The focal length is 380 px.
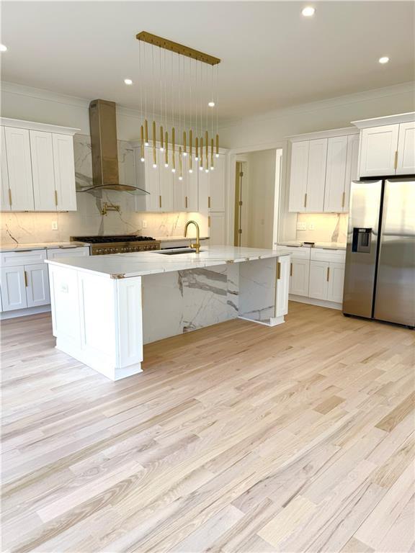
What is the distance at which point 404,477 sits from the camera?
1964mm

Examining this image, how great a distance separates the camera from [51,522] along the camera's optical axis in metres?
1.66

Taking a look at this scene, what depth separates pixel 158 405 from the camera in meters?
2.65

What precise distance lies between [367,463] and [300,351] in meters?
1.63

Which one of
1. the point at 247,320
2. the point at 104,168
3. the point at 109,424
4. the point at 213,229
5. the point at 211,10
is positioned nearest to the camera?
the point at 109,424

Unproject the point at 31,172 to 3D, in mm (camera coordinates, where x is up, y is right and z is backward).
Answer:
(1340, -2267, -4852)

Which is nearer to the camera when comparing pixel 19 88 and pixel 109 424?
pixel 109 424

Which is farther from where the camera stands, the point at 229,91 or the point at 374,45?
the point at 229,91

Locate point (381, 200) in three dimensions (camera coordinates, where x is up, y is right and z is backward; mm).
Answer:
(888, 2033, -4406)

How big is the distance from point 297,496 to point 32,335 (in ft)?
10.8

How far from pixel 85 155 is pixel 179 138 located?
1989mm

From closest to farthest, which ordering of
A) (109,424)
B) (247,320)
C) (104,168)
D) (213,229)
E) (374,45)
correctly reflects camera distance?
(109,424), (374,45), (247,320), (104,168), (213,229)

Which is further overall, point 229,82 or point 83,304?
point 229,82

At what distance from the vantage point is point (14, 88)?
4.90 m

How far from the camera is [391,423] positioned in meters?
2.45

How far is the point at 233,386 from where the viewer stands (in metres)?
2.94

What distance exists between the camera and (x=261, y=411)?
258 cm

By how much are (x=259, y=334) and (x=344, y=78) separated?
325 centimetres

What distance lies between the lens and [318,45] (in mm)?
3635

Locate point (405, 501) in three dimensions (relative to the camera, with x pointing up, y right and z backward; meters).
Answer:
(-1.08, 0.95, -1.80)

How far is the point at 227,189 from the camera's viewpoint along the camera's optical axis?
23.5ft

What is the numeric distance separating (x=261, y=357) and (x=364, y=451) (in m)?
1.44

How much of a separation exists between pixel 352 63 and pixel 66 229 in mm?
4278
